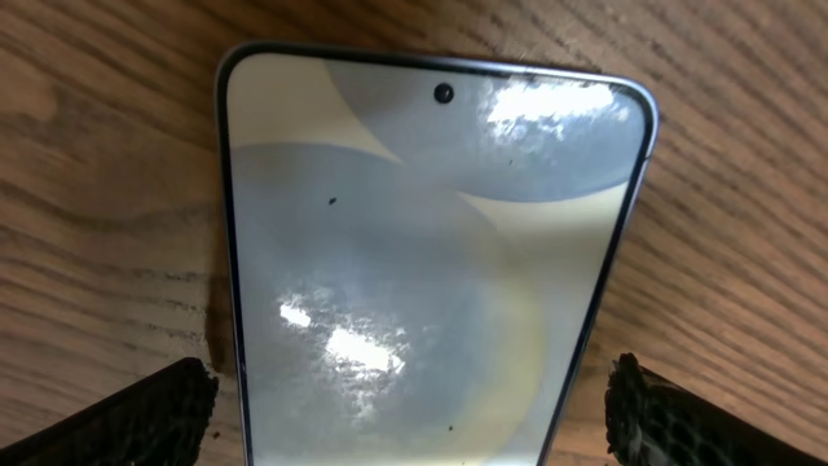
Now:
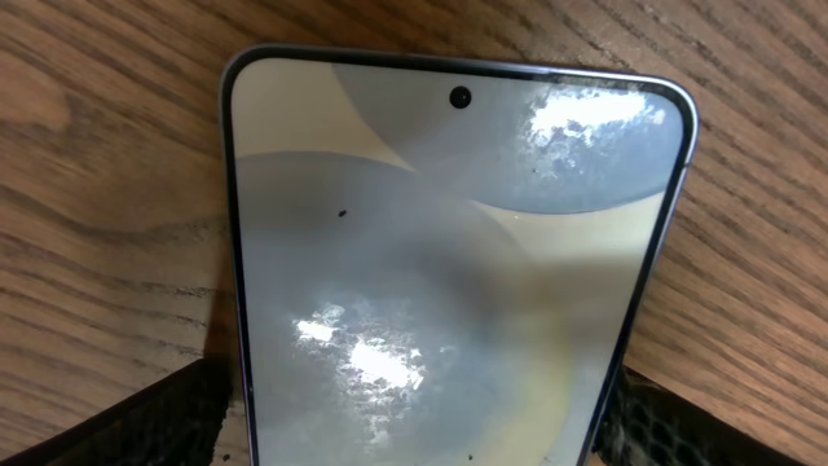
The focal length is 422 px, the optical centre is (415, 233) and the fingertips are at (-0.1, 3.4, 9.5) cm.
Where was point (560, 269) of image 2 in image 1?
[534, 252]
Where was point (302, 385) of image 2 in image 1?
[292, 362]
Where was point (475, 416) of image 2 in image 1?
[455, 390]
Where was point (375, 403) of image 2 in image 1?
[362, 379]
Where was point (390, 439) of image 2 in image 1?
[376, 412]
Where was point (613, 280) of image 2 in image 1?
[582, 263]
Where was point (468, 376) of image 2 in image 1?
[449, 352]
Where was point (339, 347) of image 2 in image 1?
[328, 327]
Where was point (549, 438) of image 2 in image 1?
[521, 405]
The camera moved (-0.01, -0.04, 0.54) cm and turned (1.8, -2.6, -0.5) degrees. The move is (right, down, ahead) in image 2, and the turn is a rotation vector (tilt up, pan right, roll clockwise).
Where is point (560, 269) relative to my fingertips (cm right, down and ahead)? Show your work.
Match in image 1: (534, 252)
Lens distortion: small
With the camera's turn undone = (534, 252) rotated by (-1.8, 2.6, 0.5) degrees = (555, 267)
Parallax in x = 555 - 560 = -5 px, too small to triangulate
Estimated depth ≈ 7.7 cm
Right of the camera = (x - centre x) · depth / focal length = (560 - 415) · 7.7 / 422 = 2.6 cm
Down from the camera = (y - centre y) · depth / focal length = (269 - 233) · 7.7 / 422 = 0.7 cm
From the fingertips = (right, down, depth) - fingertips = (2.6, 0.7, 7.7) - (-0.1, 3.4, 9.5) = (2.7, -2.7, -1.8) cm
Is that point where the fingertips would close? no
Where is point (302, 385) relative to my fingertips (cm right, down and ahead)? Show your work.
Match in image 1: (292, 362)
Lens distortion: small
With the camera's turn undone = (292, 362) rotated by (-1.8, 2.6, 0.5) degrees = (310, 374)
Parallax in y = 374 - 385 = -11 px
Pixels from centre = 374 - 233 = 141 px
Depth = (focal length · move down - pixels from centre · move ahead) / parallax = (422 · (-0.04) - 141 · 0.54) / (-11) = (-16.88 - 76.14) / (-11) = -93.02 / (-11) = 8.5 cm
Right of the camera = (x - centre x) · depth / focal length = (302 - 415) · 8.5 / 422 = -2.3 cm
Down from the camera = (y - centre y) · depth / focal length = (385 - 233) · 8.5 / 422 = 3.1 cm
From the fingertips = (right, down, depth) - fingertips = (-2.3, 3.1, 8.5) - (-0.1, 3.4, 9.5) = (-2.2, -0.3, -1.0) cm
Is that point where the fingertips would close? maybe
